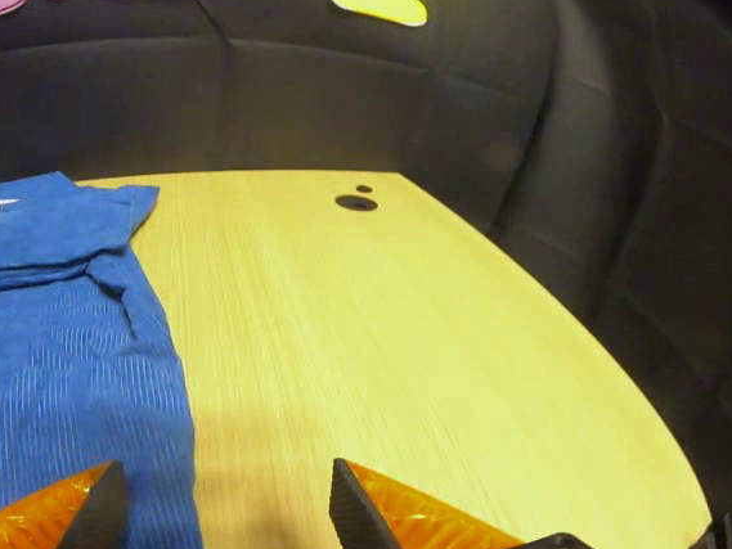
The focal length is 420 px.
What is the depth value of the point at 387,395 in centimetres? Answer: 25.0 cm
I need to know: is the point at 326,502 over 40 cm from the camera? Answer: no
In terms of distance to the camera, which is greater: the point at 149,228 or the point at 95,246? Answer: the point at 149,228
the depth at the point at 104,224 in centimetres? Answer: 34.7 cm
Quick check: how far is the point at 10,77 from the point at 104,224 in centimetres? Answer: 32.3 cm
